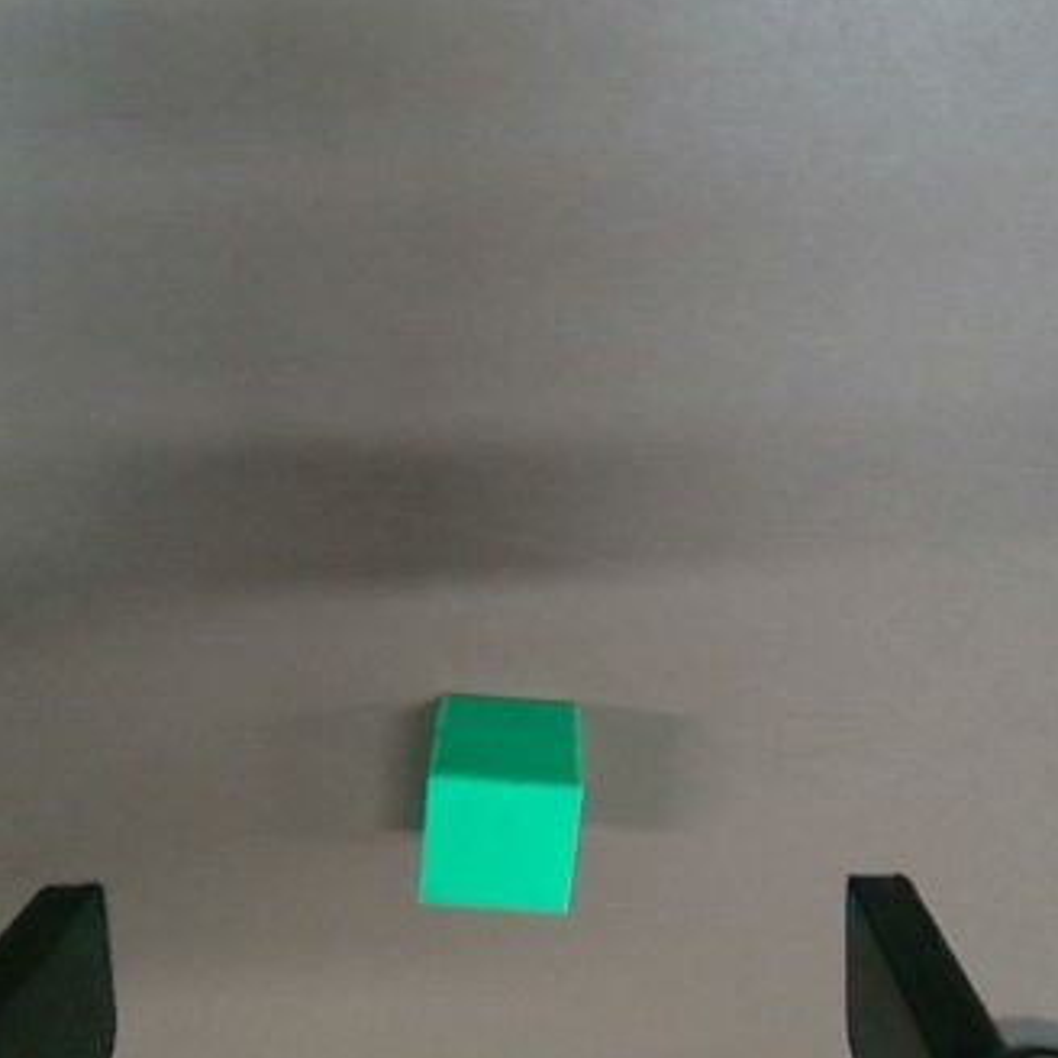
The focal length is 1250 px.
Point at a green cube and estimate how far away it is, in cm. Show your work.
Pixel: (508, 753)
Edge pixels: (497, 907), (512, 698)
Size in pixels = √((512 − 497)² + (907 − 698)²) = 210 px
Physical size ≈ 4.9 cm
Depth = focal length × physical size ÷ size in pixels = 1250 × 4.9 ÷ 210 = 29.2 cm
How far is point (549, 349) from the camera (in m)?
0.285
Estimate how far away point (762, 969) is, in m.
0.346
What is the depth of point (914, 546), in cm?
30.2
